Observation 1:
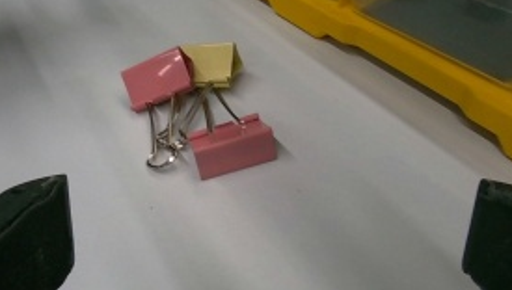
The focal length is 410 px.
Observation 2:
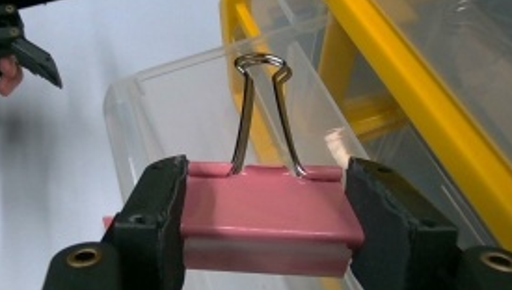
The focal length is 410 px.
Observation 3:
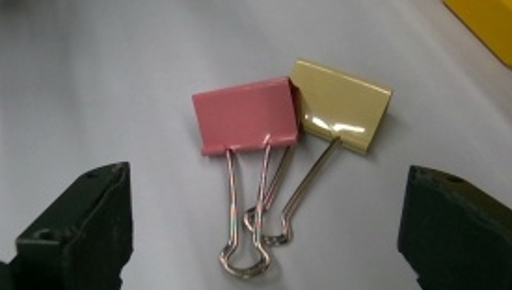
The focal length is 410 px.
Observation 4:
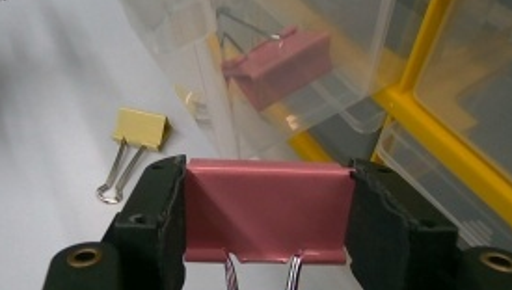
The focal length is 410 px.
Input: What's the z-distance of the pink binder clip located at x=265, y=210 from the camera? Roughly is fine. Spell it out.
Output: three inches
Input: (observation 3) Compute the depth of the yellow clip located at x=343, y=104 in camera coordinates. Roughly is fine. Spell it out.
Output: seven inches
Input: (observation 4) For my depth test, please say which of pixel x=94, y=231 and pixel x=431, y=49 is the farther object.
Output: pixel x=94, y=231
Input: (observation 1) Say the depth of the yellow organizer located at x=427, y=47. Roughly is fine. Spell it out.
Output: nine inches
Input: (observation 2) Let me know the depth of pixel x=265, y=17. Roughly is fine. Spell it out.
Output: ten inches
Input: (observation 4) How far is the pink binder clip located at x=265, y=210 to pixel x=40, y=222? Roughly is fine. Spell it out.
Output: ten inches
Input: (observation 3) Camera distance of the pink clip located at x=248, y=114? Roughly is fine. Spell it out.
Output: six inches
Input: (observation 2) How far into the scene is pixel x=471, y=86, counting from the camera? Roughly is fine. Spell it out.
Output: five inches
